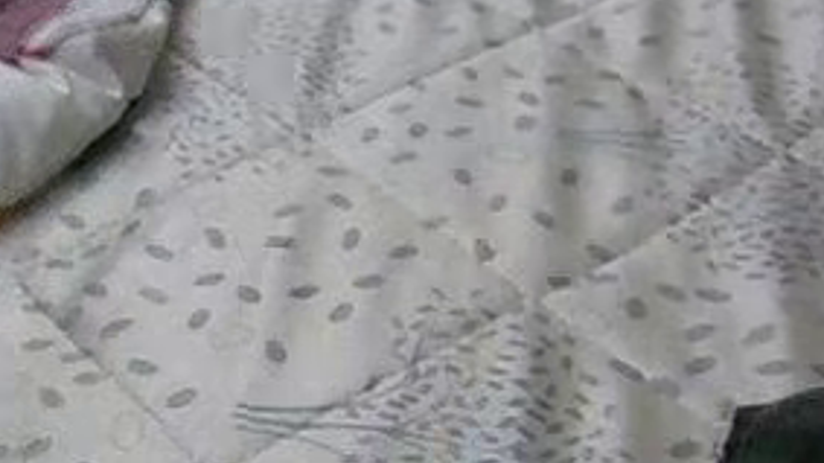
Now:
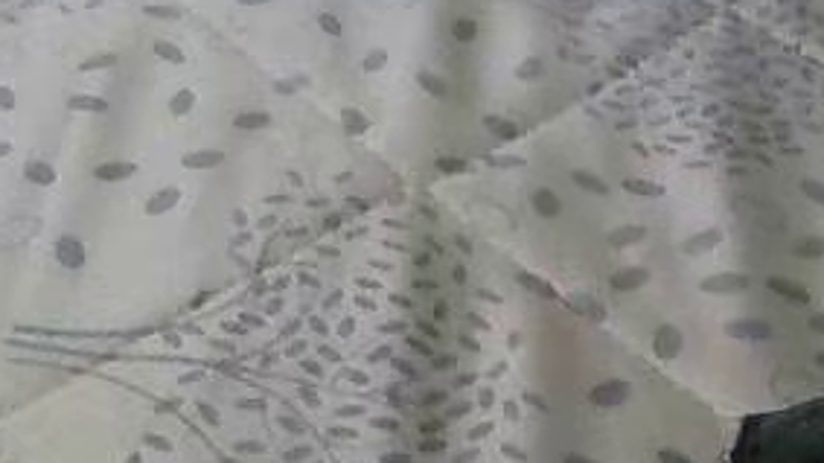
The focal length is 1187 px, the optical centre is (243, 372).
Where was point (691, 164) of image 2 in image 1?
[751, 276]
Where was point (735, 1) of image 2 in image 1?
[791, 146]
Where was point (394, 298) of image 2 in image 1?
[517, 382]
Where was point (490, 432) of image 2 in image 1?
out of view
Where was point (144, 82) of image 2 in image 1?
[322, 225]
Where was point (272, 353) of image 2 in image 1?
[425, 422]
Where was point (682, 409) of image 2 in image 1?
hidden
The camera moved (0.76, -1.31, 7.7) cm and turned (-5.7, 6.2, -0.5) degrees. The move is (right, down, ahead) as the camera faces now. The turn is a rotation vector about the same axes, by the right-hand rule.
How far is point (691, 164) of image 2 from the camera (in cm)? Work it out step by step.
Match in image 1: (751, 276)
Lens distortion: small
Corrected for the turn = (751, 276) rotated by (5.7, -6.2, 0.5) degrees = (612, 166)
Parallax in x = 612 − 691 = -79 px
Pixels from centre = 612 − 243 = 369 px
Depth = (focal length × move right − pixels from centre × move ahead) ÷ parallax = (1187 × 0.76 − 369 × 7.7) ÷ (-79) = (902.12 − 2841.3) ÷ (-79) = -1939.18 ÷ (-79) = 24.5 cm
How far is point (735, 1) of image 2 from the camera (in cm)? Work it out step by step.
Match in image 1: (791, 146)
Lens distortion: small
Corrected for the turn = (791, 146) rotated by (5.7, -6.2, 0.5) degrees = (655, 38)
Parallax in x = 655 − 735 = -80 px
Pixels from centre = 655 − 243 = 412 px
Depth = (focal length × move right − pixels from centre × move ahead) ÷ parallax = (1187 × 0.76 − 412 × 7.7) ÷ (-80) = (902.12 − 3172.4) ÷ (-80) = -2270.28 ÷ (-80) = 28.4 cm
